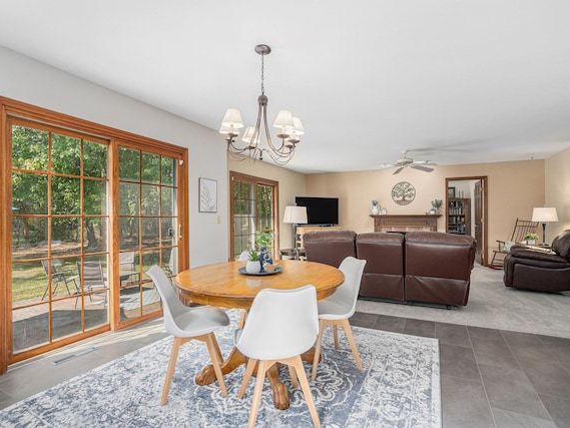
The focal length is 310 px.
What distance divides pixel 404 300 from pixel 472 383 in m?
1.96

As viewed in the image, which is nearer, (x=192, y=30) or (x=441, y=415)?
(x=441, y=415)

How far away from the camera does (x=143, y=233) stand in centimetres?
364

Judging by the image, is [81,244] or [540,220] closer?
[81,244]

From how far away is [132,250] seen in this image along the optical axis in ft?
11.5

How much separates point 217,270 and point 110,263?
5.02 feet

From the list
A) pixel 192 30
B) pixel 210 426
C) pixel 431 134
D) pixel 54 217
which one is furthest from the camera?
pixel 431 134

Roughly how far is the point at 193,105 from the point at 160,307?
2.48 meters

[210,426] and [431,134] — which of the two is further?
[431,134]

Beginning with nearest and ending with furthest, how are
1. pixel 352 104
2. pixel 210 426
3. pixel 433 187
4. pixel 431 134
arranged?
pixel 210 426
pixel 352 104
pixel 431 134
pixel 433 187

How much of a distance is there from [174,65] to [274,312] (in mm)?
2278

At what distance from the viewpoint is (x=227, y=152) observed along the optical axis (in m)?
5.38

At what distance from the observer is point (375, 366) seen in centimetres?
240

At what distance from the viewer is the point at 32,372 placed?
241 cm

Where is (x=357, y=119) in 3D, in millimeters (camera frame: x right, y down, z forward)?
(982, -1276, 4142)

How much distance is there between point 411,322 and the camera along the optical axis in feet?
11.2

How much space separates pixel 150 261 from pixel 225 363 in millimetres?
1946

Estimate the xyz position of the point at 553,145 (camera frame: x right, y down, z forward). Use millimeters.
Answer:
(4822, -1223, 5371)

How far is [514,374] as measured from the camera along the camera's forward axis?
224 cm

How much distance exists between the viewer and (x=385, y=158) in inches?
267

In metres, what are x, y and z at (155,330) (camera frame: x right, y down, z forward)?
(-1.36, 1.23, 3.30)

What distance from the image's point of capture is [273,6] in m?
1.89

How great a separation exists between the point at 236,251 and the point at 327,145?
2.61 meters
